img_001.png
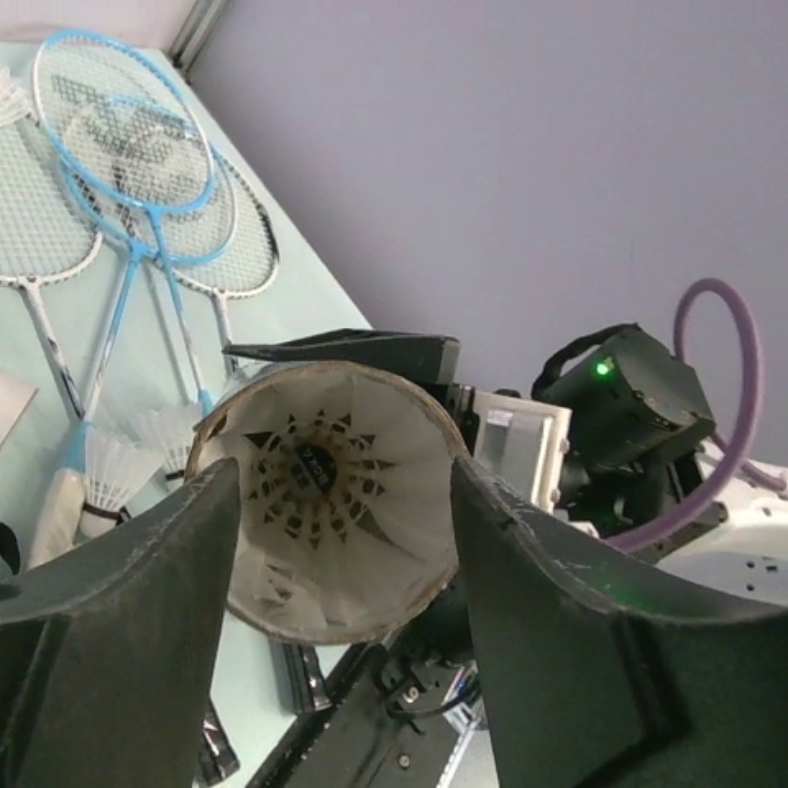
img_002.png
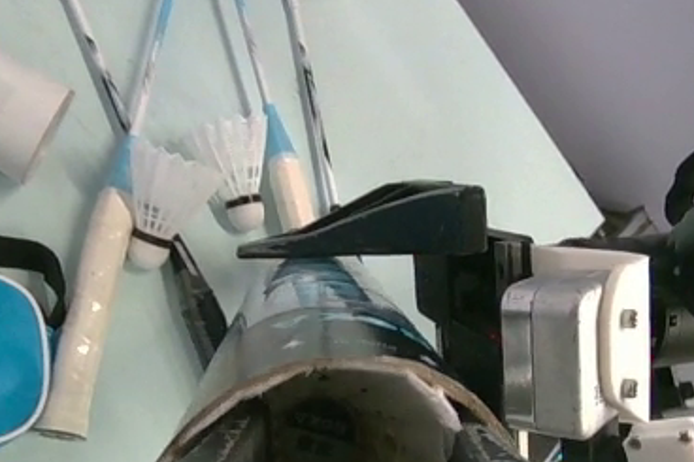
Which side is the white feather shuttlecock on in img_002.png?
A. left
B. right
A
